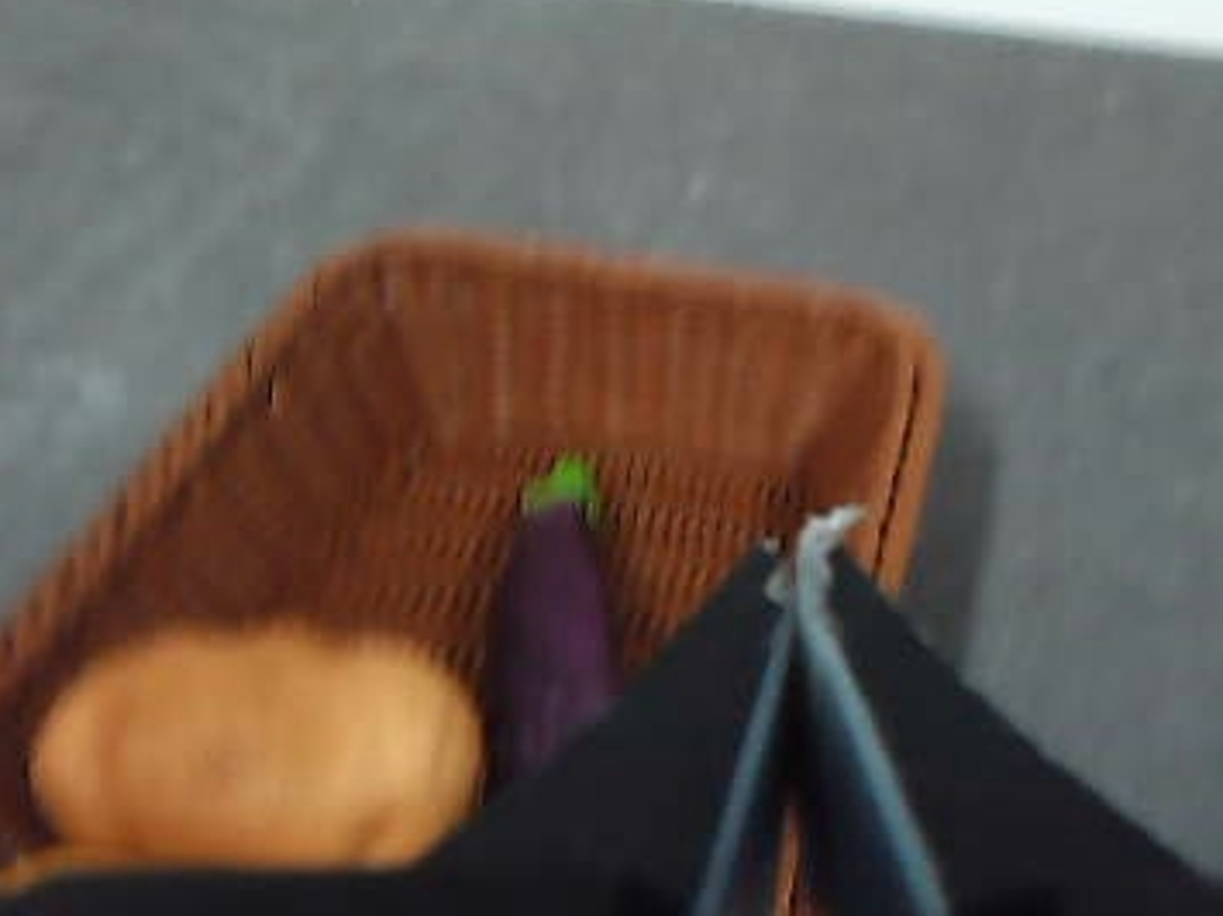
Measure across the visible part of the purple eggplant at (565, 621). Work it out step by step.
True span ≈ 2.8 cm
Opposite edges: (494, 621), (608, 621)
Span in pixels = 608 - 494 = 114 px
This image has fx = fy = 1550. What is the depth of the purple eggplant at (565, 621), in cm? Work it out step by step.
Depth = focal length · true span / span in pixels = 1550 · 2.8 / 114 = 38.1 cm
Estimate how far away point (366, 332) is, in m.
0.466
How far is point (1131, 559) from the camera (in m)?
0.477
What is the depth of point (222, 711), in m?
0.320
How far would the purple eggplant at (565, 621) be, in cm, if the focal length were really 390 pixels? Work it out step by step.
Depth = focal length · true span / span in pixels = 390 · 2.8 / 114 = 9.6 cm
